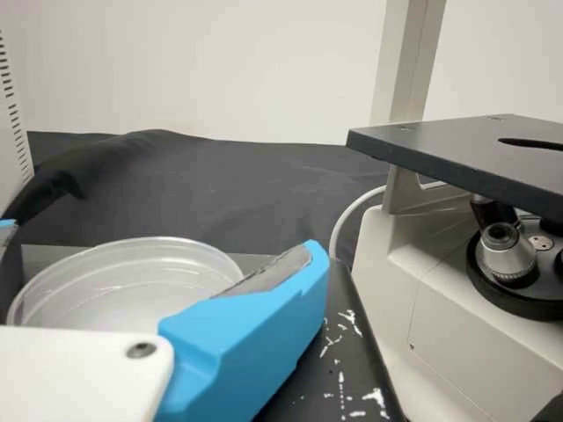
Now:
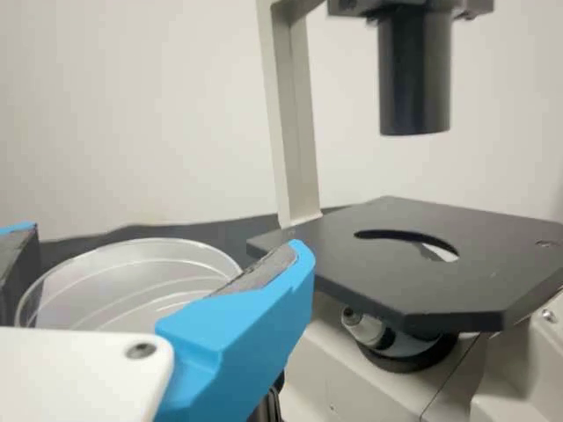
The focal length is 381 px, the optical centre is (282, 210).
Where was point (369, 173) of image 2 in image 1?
[427, 111]
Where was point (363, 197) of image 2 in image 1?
hidden
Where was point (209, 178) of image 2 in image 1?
[249, 91]
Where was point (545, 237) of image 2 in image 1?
out of view
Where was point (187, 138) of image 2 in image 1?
[231, 41]
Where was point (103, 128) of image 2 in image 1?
[140, 15]
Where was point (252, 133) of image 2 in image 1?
[303, 45]
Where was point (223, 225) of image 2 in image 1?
[257, 145]
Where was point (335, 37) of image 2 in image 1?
out of view
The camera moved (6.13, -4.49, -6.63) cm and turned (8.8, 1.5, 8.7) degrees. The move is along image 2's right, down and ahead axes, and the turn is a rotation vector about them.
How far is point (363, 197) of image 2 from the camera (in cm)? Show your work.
Match in image 1: hidden, so can't triangulate
Estimated depth ≈ 108.5 cm
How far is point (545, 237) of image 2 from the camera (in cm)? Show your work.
Match in image 1: out of view, so can't triangulate
Estimated depth ≈ 26.7 cm
